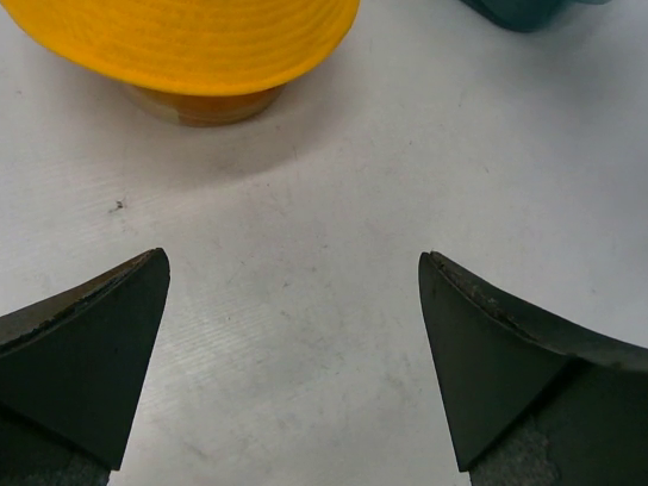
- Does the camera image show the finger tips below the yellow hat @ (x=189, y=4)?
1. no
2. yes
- 2
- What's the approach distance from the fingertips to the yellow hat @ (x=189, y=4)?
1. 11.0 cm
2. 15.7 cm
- 2
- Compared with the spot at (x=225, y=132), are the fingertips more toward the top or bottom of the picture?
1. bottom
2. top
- 1
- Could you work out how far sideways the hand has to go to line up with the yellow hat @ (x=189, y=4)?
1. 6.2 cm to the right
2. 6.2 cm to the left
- 2
